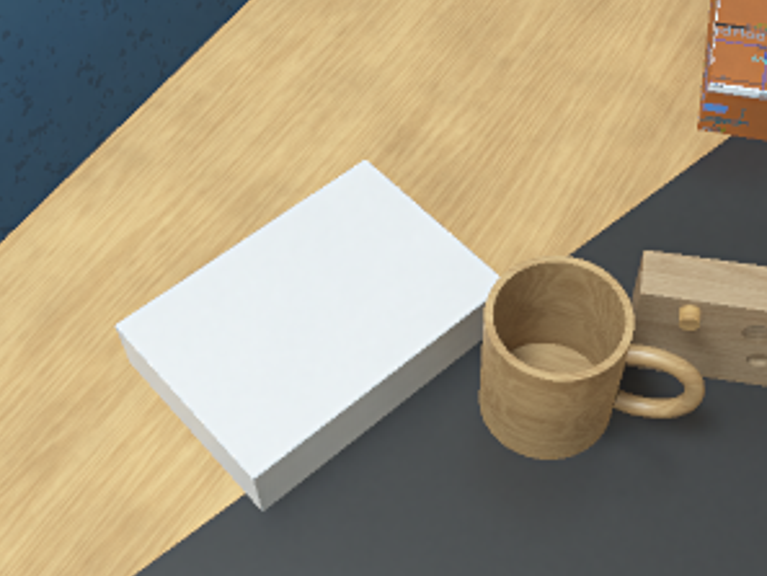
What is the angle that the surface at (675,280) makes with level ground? ~0°
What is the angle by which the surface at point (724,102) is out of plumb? ~0°
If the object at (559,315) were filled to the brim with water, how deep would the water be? ~3.0 inches
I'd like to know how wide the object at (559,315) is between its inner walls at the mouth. ~2.6 inches
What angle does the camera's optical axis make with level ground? ~55°
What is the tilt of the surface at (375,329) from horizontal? ~0°
